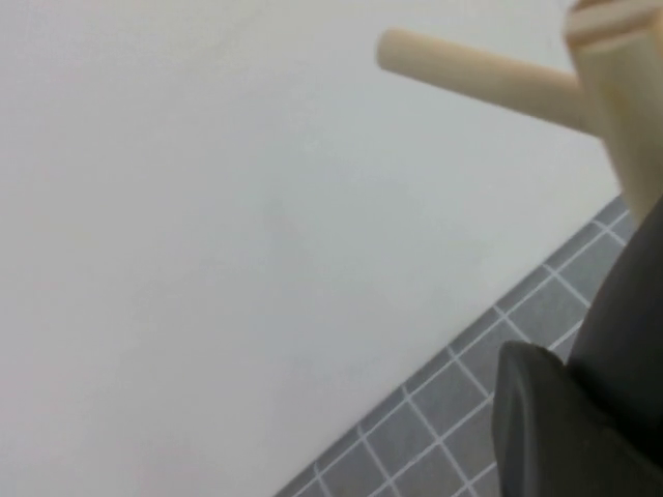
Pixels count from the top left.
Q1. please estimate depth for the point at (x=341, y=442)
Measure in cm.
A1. 53.6

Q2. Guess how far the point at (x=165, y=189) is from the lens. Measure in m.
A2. 0.381

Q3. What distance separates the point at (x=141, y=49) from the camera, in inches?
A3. 13.3

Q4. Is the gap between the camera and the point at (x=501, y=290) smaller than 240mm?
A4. No

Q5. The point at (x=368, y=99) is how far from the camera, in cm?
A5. 40.0

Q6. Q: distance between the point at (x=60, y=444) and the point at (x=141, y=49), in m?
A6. 0.276

